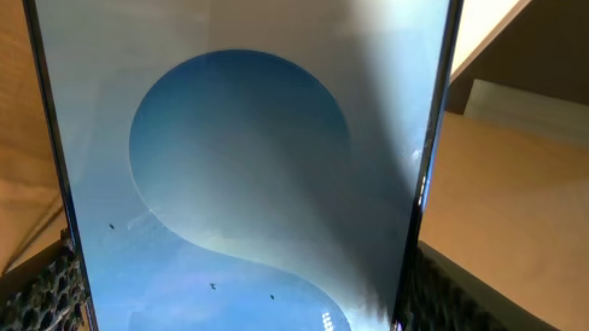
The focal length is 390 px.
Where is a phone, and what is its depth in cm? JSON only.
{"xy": [243, 25], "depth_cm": 6.7}
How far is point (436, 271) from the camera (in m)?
0.077
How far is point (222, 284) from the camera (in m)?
0.087
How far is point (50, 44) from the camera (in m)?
0.069
